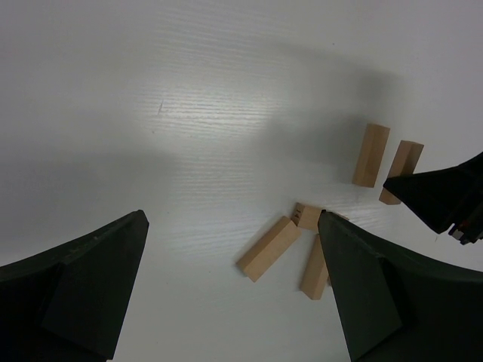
Robot, how far forward along the gripper's axis is the light-tan wood block at pixel x=408, y=154 from your fingertips?
[A] 147 mm
[B] 37 mm
[C] 293 mm
[D] 73 mm
A
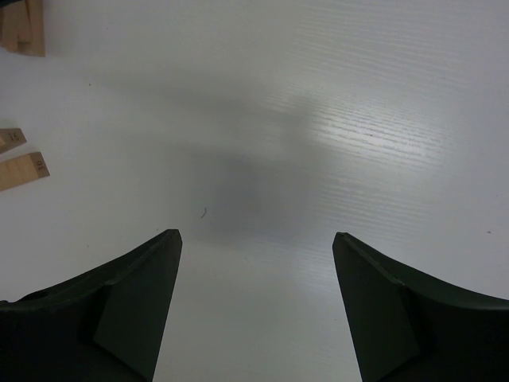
Robot, how far forward along the gripper's axis is the wood block at pixel x=25, y=169 from your fingertips?
[A] 198 mm
[B] 130 mm
B
